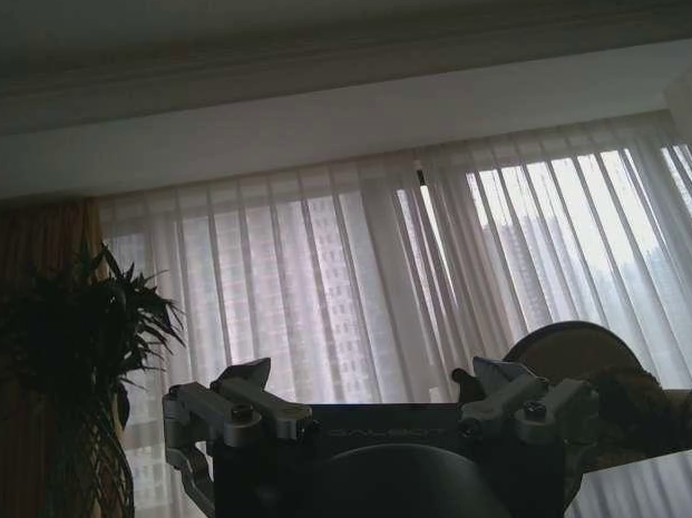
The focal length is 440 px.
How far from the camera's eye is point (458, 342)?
2.492m

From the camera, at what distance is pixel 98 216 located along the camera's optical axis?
2.540 metres

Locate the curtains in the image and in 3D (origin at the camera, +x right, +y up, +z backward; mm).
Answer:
(359,271), at (80, -73, -2582)

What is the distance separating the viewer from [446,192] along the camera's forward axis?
109.23 inches

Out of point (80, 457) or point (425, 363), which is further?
point (425, 363)

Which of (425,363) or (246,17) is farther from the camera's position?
(425,363)

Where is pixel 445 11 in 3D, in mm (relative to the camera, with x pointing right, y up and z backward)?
(445, 1108, -1958)

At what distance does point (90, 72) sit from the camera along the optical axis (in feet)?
6.064

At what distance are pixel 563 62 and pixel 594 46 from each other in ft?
0.481

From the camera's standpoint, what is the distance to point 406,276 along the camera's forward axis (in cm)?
258.6

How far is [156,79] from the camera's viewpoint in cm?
187.7

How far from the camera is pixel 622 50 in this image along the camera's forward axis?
204.4cm

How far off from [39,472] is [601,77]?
3.422 metres

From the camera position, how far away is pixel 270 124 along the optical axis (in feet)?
6.938

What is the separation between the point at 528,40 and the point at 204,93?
148.4cm

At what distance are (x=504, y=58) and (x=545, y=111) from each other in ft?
2.194

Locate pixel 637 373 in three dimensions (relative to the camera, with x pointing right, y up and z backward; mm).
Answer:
(1097, -432, -1612)
